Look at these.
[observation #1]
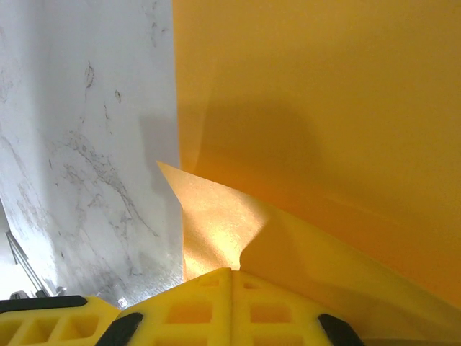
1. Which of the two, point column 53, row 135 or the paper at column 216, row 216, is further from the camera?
point column 53, row 135
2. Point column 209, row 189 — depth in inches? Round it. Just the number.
3
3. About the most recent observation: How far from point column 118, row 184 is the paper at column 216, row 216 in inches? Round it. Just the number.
3
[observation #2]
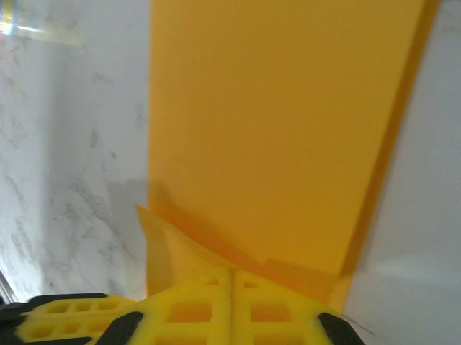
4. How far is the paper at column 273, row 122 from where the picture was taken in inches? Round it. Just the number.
3
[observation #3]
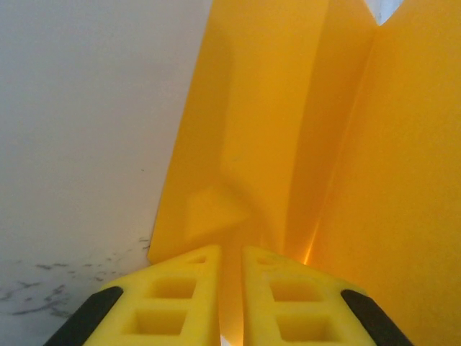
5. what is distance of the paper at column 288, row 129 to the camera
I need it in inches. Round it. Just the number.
4
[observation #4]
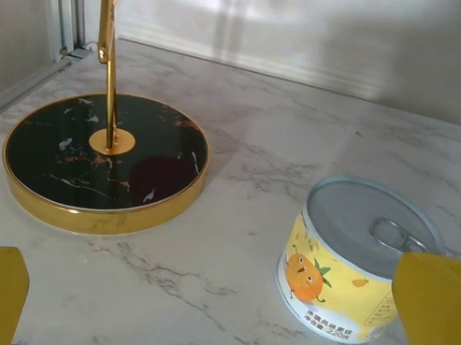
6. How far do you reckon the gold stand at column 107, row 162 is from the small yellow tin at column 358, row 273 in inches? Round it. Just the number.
7
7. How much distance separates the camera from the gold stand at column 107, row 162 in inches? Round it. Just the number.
10
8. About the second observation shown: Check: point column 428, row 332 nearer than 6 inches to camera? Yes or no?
yes
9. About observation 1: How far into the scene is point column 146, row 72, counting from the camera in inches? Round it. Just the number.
4
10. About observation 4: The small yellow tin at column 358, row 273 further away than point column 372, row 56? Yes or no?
no
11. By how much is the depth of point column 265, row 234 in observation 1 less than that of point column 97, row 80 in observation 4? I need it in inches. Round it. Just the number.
12
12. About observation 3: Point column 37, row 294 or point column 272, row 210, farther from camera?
point column 272, row 210
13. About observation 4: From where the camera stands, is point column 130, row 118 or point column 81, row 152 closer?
point column 81, row 152
